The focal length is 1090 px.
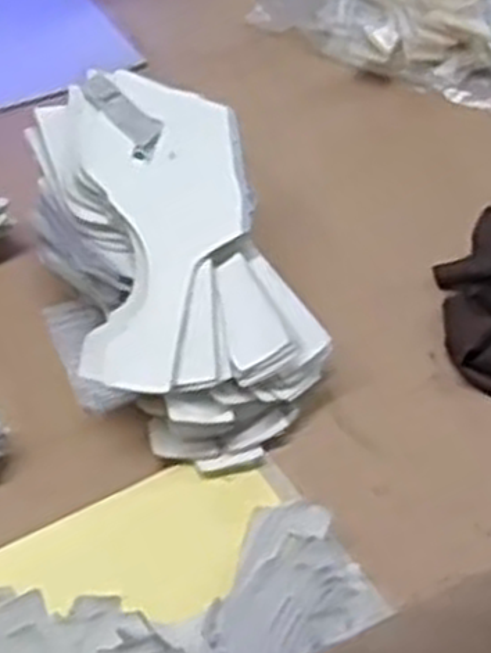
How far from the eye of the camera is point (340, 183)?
0.745m

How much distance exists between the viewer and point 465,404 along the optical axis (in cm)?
60.8

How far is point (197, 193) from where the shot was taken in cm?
59.2

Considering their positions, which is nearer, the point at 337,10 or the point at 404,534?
the point at 404,534

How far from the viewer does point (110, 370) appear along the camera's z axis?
545 mm

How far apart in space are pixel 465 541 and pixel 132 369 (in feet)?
0.610

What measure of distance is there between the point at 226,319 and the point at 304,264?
139 mm

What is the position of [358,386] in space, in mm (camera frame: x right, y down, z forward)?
(63, 33, 618)

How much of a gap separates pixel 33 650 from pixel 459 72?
1.747ft

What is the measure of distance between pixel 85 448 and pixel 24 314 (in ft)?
0.338

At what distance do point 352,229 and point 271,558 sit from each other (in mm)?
273

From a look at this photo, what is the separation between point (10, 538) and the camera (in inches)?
21.37

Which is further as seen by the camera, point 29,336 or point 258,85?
point 258,85

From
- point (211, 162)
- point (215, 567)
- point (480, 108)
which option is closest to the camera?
point (215, 567)

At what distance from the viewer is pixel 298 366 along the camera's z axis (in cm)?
57.3

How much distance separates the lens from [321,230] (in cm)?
71.3

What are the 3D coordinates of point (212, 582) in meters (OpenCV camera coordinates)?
(-0.016, 0.125, 0.537)

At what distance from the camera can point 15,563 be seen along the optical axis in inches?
20.93

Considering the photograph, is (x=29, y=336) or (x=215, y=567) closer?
(x=215, y=567)

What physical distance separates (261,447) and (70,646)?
15.1 cm

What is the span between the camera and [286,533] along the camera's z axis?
517 mm

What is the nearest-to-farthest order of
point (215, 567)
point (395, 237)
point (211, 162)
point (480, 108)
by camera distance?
point (215, 567) < point (211, 162) < point (395, 237) < point (480, 108)

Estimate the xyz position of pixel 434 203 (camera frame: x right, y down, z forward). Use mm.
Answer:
(126, -82, 725)
